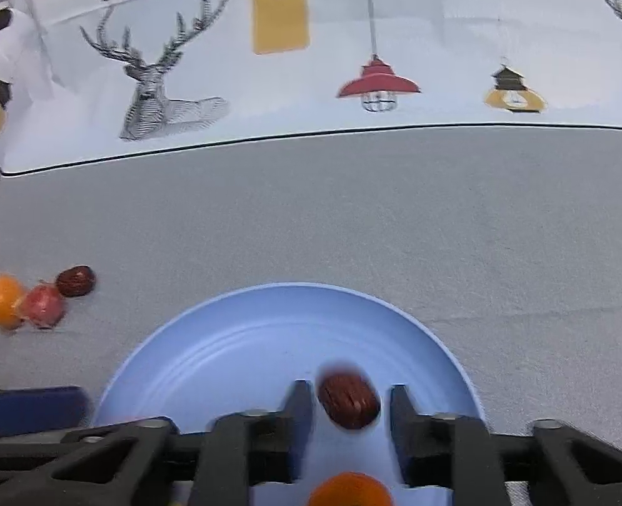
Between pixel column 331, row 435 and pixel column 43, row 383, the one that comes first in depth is pixel column 331, row 435.
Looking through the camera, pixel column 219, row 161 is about 417 mm away.
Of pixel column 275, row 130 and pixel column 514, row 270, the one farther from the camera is pixel column 275, row 130.
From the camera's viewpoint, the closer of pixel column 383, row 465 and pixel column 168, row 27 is pixel column 383, row 465.
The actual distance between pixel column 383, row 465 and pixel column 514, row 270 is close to 155 mm.
